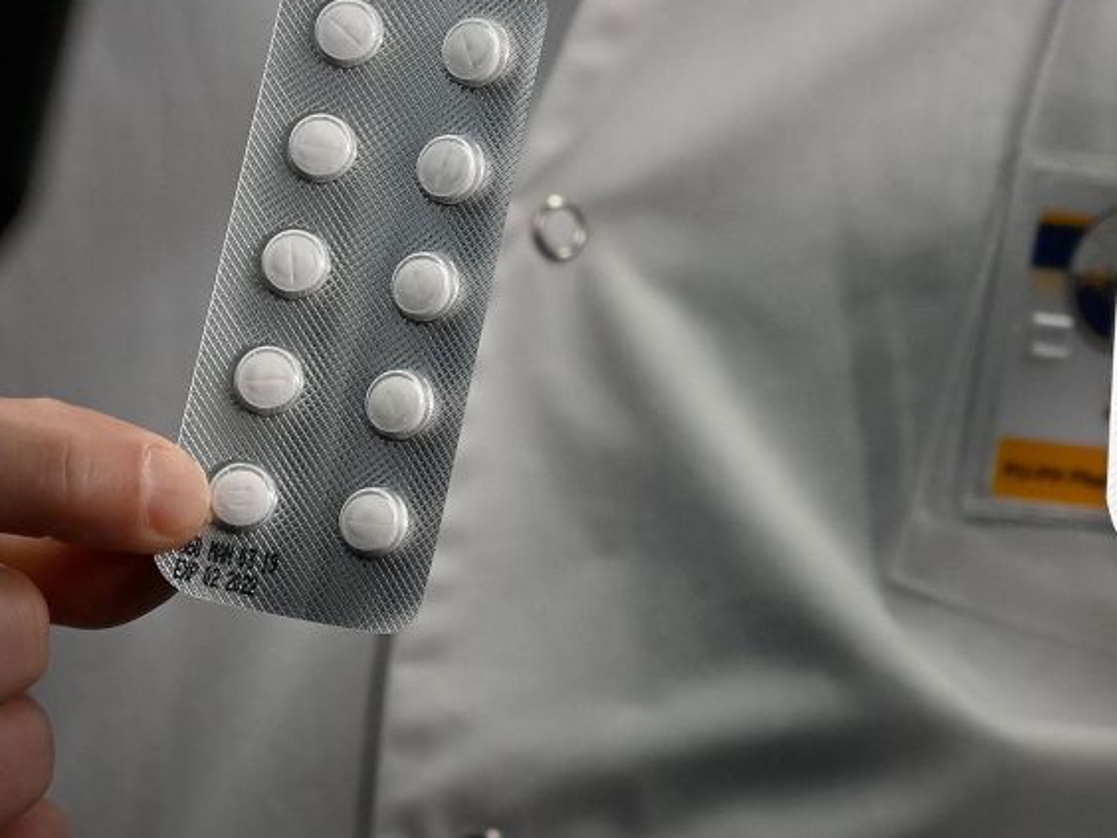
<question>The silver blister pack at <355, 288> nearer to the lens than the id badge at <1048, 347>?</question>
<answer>yep</answer>
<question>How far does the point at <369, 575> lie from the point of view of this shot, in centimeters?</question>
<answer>roughly 28.8 cm</answer>
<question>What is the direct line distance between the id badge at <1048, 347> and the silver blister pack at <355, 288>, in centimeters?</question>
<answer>roughly 13.2 cm</answer>
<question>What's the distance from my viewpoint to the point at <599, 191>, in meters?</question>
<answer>roughly 0.363 m</answer>
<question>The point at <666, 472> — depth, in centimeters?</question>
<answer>roughly 36.8 cm</answer>
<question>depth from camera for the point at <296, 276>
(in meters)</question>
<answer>roughly 0.291 m</answer>
